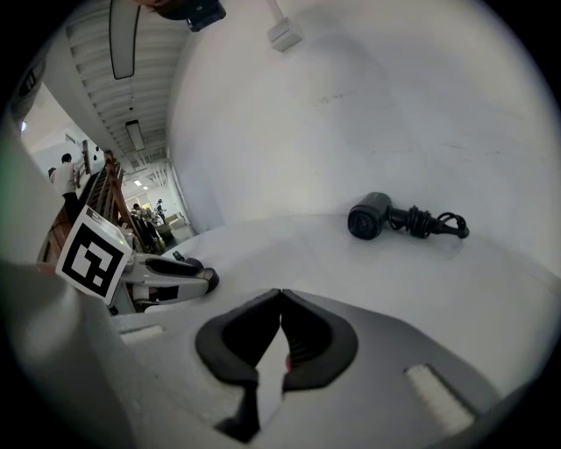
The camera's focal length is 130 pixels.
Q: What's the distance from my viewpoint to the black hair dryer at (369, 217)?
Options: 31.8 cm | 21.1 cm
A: 21.1 cm
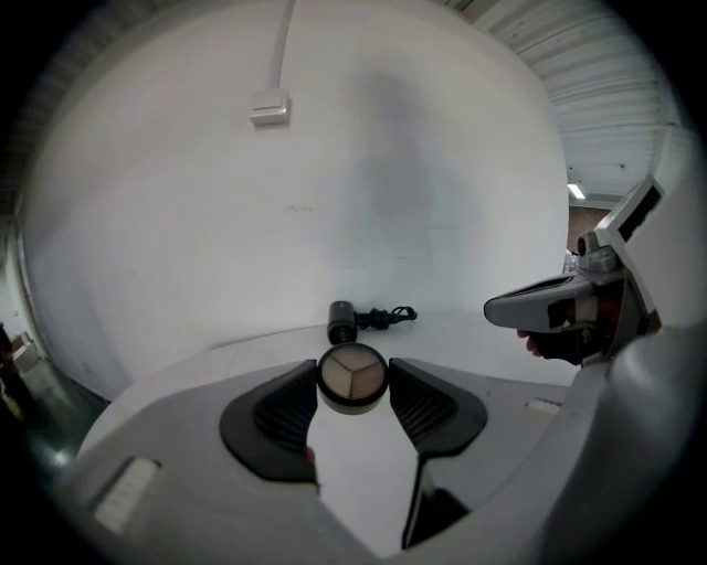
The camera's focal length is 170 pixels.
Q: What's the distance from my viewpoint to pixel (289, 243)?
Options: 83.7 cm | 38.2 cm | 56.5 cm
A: 38.2 cm
